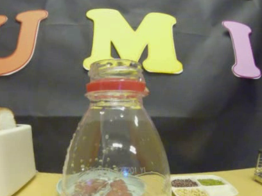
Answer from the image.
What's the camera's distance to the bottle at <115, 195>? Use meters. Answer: Approximately 0.079 m.
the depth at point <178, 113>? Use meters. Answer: It's about 0.686 m away.
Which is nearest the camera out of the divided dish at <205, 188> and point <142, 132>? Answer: Point <142, 132> is closer.
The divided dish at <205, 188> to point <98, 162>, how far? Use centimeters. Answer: Close to 43.7 cm.
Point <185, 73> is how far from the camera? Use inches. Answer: About 28.4 in.
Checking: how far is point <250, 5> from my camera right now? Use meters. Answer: Approximately 0.866 m.
